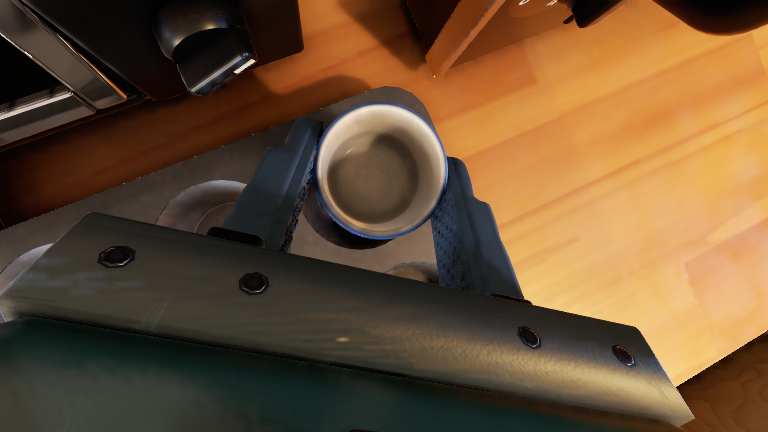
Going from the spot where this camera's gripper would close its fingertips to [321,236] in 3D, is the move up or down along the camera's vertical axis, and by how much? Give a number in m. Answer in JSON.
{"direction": "down", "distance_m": 0.036}

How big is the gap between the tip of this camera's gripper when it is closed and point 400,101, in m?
0.07

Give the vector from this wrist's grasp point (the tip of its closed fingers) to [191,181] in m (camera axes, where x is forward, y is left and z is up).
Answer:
(0.037, 0.099, -0.006)

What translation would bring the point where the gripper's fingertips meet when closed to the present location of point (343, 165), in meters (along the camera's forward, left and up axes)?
(0.005, 0.015, -0.002)

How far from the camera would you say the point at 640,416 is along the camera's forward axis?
63 mm

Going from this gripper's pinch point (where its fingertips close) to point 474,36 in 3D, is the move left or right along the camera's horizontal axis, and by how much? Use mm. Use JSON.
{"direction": "right", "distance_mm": 47}

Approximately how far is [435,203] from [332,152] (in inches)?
1.88

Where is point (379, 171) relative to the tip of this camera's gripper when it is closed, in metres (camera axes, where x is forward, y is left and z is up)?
(0.010, 0.000, -0.004)

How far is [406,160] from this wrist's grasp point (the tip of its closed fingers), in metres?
0.01

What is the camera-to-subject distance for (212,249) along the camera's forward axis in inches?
2.42

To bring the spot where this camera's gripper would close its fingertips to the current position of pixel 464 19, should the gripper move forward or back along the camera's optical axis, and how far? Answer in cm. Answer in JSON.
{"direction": "forward", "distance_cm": 2.0}

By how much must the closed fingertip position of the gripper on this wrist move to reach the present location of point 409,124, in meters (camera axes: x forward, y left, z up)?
(-0.014, -0.012, 0.011)

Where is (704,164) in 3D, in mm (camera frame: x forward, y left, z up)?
(280, -251, 40)

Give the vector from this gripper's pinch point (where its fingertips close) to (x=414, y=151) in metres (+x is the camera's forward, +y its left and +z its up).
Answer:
(0.001, -0.015, 0.003)

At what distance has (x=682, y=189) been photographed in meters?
0.28

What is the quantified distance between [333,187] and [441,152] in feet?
0.16

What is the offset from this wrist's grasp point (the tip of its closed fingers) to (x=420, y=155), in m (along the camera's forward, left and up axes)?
(-0.002, -0.017, 0.001)

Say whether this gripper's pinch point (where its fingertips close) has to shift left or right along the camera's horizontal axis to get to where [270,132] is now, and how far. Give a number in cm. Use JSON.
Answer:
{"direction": "left", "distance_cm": 5.9}

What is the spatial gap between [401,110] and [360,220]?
49mm

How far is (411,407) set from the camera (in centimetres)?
5.0
